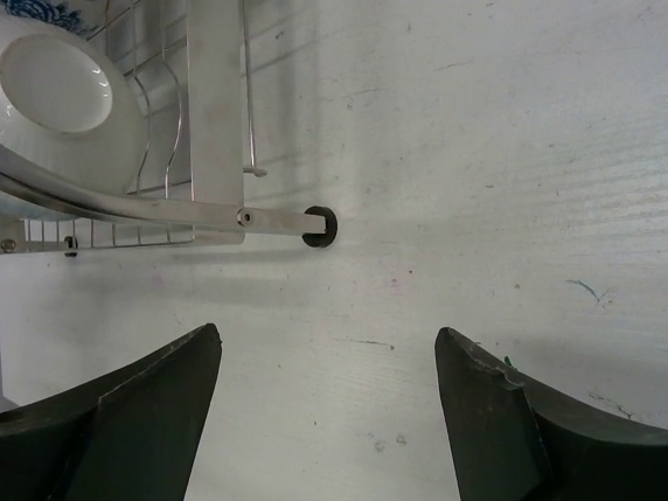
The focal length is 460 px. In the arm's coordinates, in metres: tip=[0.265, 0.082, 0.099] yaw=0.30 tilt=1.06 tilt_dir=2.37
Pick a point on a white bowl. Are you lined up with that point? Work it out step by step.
White bowl: pixel (50, 98)
Going straight down, the gripper lands at: (452, 320)
Offset right in the image ≈ -0.160 m
Offset up in the image ≈ 0.108 m
Image right, in the arm's axes = (cos(yaw), sin(yaw)) = (cos(0.30), sin(0.30)) = (0.955, 0.296)
Image up, in the arm's axes = (-sin(yaw), cos(yaw)) = (-0.296, 0.955)
Move = offset right · image right + offset up · image up = -0.160 · (0.955, 0.296) + 0.108 · (-0.296, 0.955) = (-0.185, 0.056) m
Goal = tip + move = (0.265, 0.082) + (-0.185, 0.056) = (0.080, 0.138) m
Length of the move = √((-0.185)² + 0.056²) = 0.193 m
Lined up (within 0.02 m)? 0.193 ≥ 0.02, so no
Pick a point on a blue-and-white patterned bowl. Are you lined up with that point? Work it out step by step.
Blue-and-white patterned bowl: pixel (79, 16)
Going straight down, the gripper lands at: (452, 320)
Offset right in the image ≈ -0.257 m
Offset up in the image ≈ 0.205 m
Image right, in the arm's axes = (cos(yaw), sin(yaw)) = (cos(0.30), sin(0.30)) = (0.955, 0.296)
Image up, in the arm's axes = (-sin(yaw), cos(yaw)) = (-0.296, 0.955)
Move = offset right · image right + offset up · image up = -0.257 · (0.955, 0.296) + 0.205 · (-0.296, 0.955) = (-0.306, 0.120) m
Goal = tip + move = (0.265, 0.082) + (-0.306, 0.120) = (-0.041, 0.202) m
Length of the move = √((-0.306)² + 0.120²) = 0.329 m
Lined up (within 0.02 m)? 0.329 ≥ 0.02, so no
